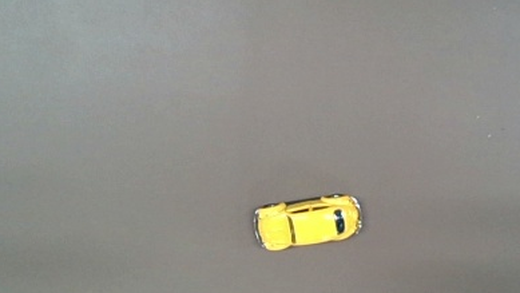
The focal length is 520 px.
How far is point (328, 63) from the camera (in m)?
0.53
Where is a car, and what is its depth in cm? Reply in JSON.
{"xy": [308, 222], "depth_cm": 51.8}
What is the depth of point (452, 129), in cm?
53.7
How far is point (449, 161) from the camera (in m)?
0.54
